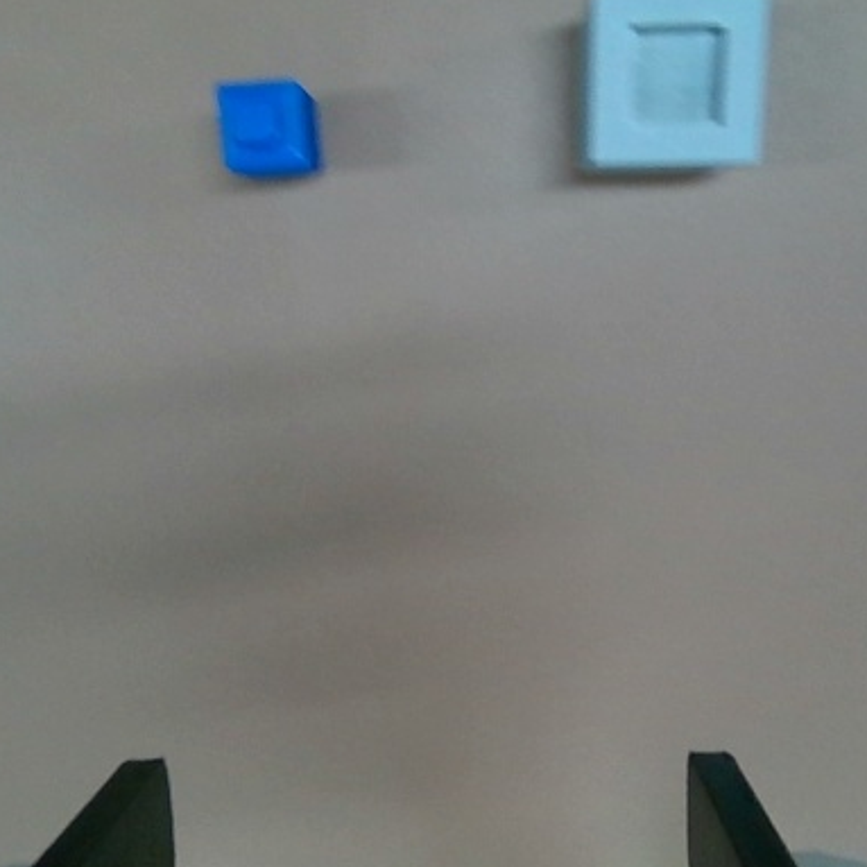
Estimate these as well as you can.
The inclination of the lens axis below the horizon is 76 deg.
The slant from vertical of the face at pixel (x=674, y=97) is 85 deg.
